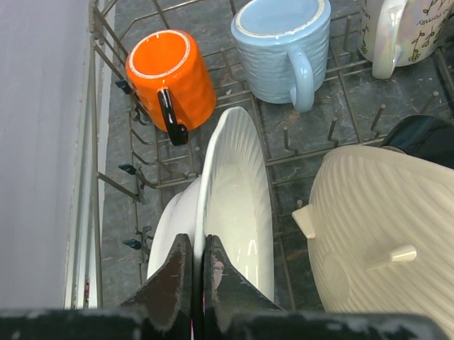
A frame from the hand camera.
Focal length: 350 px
[request] how wide the orange mug is? Report lengths in cm. No need to be exact. Spell it out.
[reply] eight centimetres
[request] Say the depth of the orange mug. Report lengths in cm. No need to be exact. Spell it out.
[reply] thirty-six centimetres
[request] How long does the orange mug measure from end to end? Report lengths in cm. No need to be exact. Spell it out.
[reply] eleven centimetres
